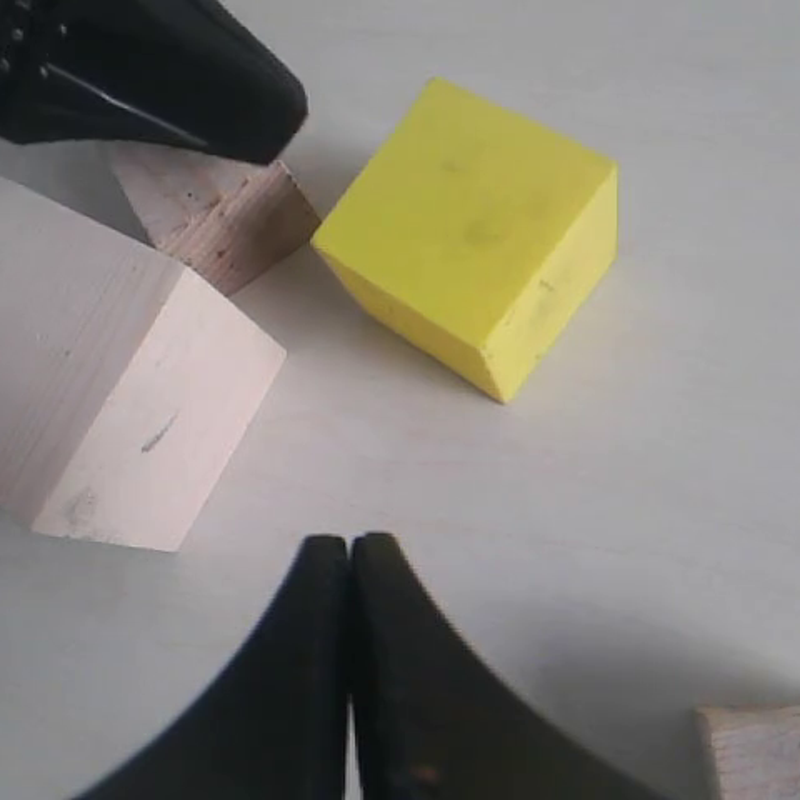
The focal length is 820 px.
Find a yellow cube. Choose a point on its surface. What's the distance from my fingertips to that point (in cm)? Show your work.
Where the fingertips would meet: pixel (348, 597), depth ≈ 12.0 cm
Yellow cube: pixel (469, 237), depth ≈ 21.7 cm
Ahead = object depth - fingertip depth = 21.7 - 12.0 = 9.7 cm
Right of the fingertips ≈ 3.3 cm
Down from the fingertips ≈ -6.8 cm
Total distance = √(ahead² + right² + down²) = √(9.7² + 3.3² + (-6.8)²) = 12.3 cm
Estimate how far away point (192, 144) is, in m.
0.236
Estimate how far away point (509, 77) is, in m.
0.297
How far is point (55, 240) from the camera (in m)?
0.235
